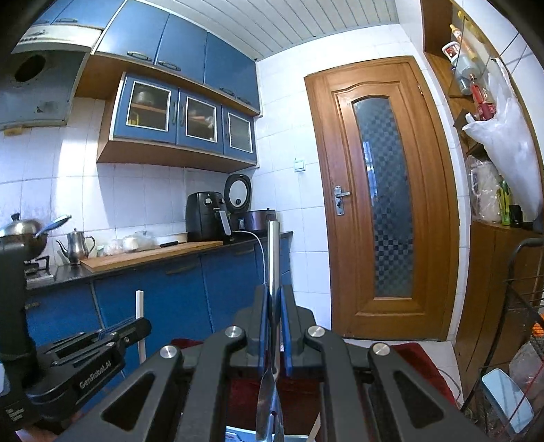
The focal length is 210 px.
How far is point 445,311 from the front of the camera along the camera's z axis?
0.90m

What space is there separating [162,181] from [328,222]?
3.605 feet

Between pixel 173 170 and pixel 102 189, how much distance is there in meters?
0.51

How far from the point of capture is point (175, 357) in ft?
0.19

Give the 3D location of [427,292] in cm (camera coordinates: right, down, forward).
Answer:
(95.3, 41.9, 98.6)

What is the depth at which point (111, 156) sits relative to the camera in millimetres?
850

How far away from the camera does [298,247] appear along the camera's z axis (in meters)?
1.48

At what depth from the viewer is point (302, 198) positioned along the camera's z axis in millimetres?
1443

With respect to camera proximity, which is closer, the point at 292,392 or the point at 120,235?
the point at 292,392

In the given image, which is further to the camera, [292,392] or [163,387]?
[292,392]

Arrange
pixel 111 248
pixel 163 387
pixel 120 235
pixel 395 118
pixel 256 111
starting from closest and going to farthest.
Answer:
pixel 163 387 < pixel 111 248 < pixel 120 235 < pixel 395 118 < pixel 256 111

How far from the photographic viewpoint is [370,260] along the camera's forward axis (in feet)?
3.89

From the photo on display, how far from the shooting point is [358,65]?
1.11 m

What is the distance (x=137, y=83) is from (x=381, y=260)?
170.5 centimetres

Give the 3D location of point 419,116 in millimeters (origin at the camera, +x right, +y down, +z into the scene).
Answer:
(901, -668, 959)

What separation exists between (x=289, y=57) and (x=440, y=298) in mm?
2105

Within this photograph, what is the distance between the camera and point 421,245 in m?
1.02
